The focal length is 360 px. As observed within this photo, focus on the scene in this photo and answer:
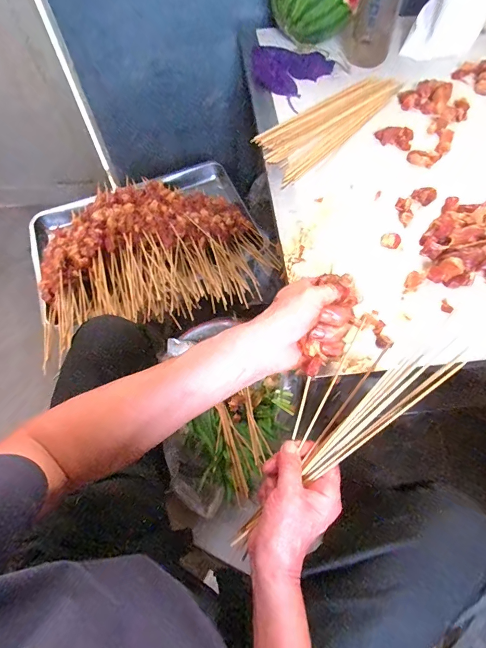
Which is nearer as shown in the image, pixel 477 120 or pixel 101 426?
pixel 101 426

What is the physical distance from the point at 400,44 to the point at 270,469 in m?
0.847

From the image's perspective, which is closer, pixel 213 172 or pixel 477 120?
pixel 477 120

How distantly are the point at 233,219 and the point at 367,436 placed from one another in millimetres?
550

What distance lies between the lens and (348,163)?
0.573m

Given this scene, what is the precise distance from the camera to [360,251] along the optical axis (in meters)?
0.487

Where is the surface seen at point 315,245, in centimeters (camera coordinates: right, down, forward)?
(10.0, -10.7, 49.5)

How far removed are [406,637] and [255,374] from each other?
0.277 m

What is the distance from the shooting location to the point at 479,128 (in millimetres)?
596

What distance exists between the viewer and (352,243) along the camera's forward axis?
0.495m

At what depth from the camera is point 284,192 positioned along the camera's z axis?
0.547 m

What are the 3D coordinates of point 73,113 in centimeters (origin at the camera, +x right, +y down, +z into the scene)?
(-53.3, -66.2, 113.4)

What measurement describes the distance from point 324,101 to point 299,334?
52.8 cm

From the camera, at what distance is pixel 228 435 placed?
0.597 metres

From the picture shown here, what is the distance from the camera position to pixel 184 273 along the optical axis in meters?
0.703

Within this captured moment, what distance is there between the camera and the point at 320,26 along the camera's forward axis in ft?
2.275

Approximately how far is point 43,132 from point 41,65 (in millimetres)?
231

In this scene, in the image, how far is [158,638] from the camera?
27.3 centimetres

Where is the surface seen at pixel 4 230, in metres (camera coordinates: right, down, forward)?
(-0.798, -0.312, 1.206)

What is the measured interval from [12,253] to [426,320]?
1222 millimetres

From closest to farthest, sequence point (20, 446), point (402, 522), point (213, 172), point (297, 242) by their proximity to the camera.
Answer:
point (20, 446)
point (402, 522)
point (297, 242)
point (213, 172)

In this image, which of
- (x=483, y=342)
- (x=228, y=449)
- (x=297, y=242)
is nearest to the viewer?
(x=483, y=342)

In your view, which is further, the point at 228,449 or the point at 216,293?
the point at 216,293
